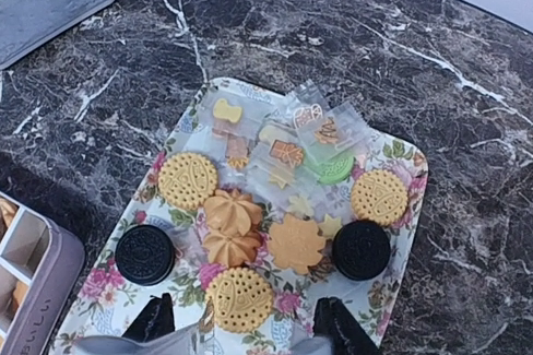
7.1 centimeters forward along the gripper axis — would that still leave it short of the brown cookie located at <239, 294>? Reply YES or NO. YES.
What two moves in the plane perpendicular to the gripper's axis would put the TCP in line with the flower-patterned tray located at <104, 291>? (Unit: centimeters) Move 10.7 centimeters to the left and 13.7 centimeters down.
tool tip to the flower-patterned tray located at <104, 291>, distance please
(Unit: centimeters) I estimate 20.7 centimeters.
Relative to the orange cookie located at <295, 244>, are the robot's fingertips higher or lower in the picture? In the picture, the robot's fingertips appear lower than the orange cookie located at <295, 244>.
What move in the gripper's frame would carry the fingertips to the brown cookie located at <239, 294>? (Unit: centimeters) The hand-frame displacement from the fingertips to the brown cookie located at <239, 294> is 0.3 centimeters to the left, 12.5 centimeters down and 10.7 centimeters forward.
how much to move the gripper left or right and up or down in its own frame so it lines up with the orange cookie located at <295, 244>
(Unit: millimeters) The alignment correction needed for the orange cookie located at <295, 244> in the gripper's own frame is 37 millimeters to the right and 102 millimeters down.
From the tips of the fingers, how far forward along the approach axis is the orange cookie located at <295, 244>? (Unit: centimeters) 13.5 centimeters ahead.
